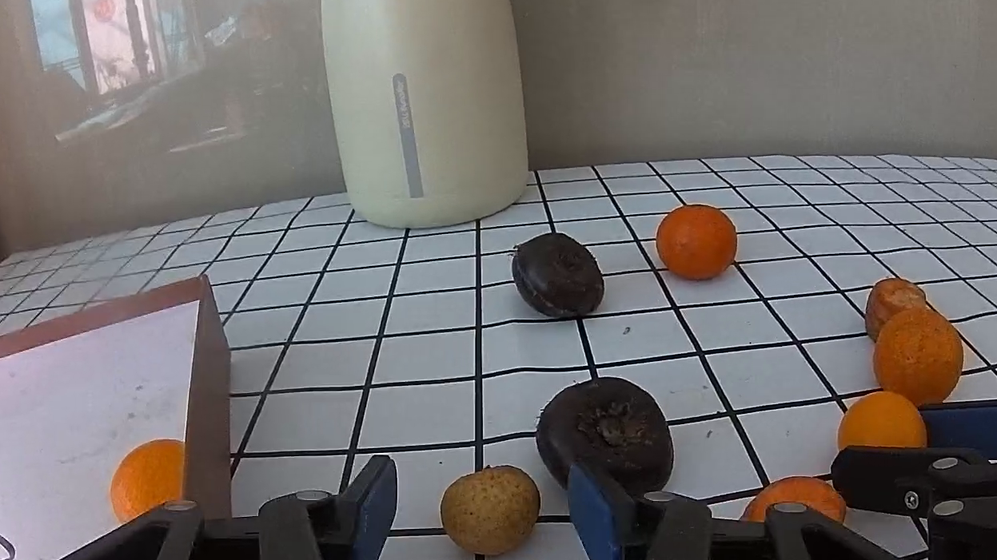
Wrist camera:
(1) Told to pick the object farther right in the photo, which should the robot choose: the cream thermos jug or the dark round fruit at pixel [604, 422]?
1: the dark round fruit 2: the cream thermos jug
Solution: 1: the dark round fruit
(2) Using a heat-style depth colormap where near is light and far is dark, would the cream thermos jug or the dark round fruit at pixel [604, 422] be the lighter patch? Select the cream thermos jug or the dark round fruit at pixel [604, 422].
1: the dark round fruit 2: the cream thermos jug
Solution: 1: the dark round fruit
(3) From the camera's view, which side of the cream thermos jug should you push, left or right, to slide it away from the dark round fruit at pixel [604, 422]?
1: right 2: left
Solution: 1: right
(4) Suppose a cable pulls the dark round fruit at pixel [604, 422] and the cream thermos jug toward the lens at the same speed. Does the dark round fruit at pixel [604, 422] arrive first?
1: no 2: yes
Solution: 2: yes
